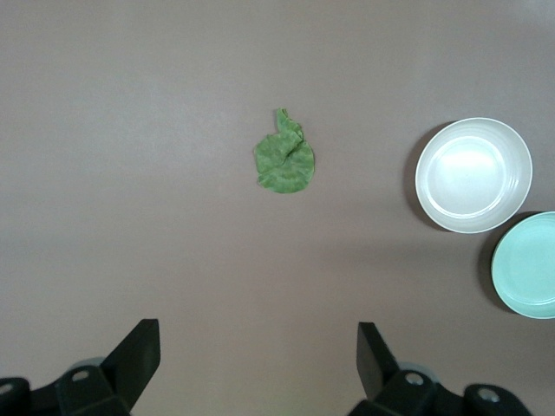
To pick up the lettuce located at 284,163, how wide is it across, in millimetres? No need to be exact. roughly 108mm
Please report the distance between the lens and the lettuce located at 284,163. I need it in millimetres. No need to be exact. Roughly 590mm from the viewpoint.
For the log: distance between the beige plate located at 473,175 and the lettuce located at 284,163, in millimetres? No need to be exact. The distance is about 332mm.
